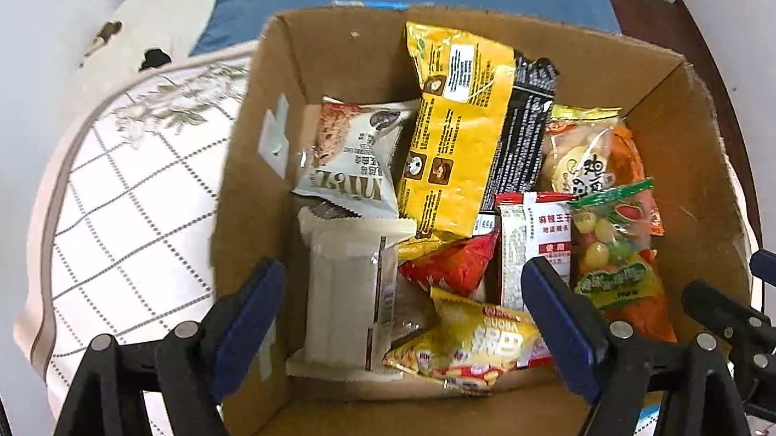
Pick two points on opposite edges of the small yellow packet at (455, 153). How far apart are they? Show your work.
True size ≈ 12.6 cm
Edges: (451, 239), (461, 30)
Apparent size = √((461 − 451)² + (239 − 30)²) = 209 px
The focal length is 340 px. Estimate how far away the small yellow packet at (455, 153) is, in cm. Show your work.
Distance from the camera = focal length × true size ÷ apparent size = 340 × 12.6 ÷ 209 = 20.5 cm
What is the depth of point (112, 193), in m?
0.22
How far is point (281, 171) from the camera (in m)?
0.20
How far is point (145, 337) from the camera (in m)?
0.19
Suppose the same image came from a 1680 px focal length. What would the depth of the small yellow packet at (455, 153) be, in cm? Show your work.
Distance from the camera = focal length × true size ÷ apparent size = 1680 × 12.6 ÷ 209 = 101.3 cm
